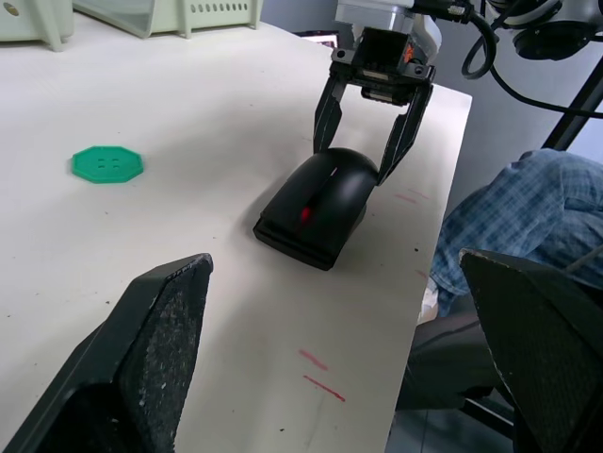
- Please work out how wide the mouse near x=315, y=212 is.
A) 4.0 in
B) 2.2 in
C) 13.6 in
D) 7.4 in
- B
